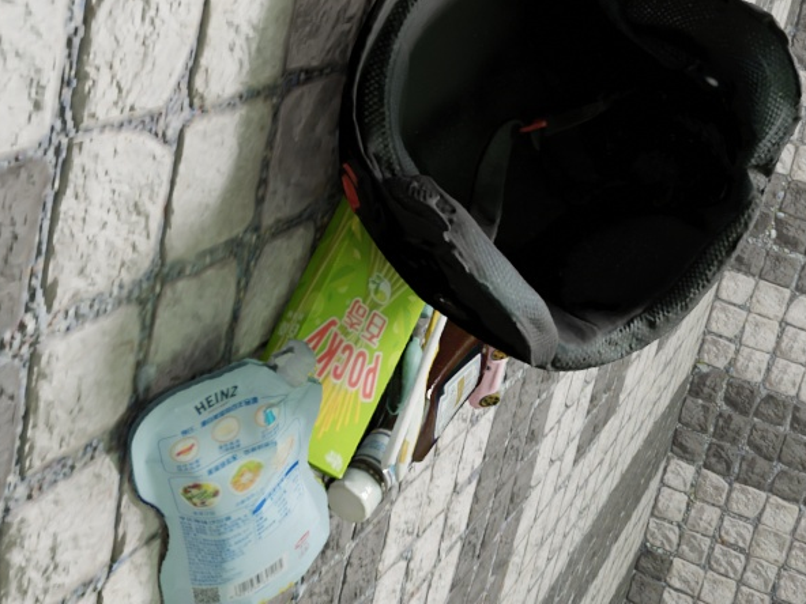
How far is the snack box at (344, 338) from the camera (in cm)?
76.4
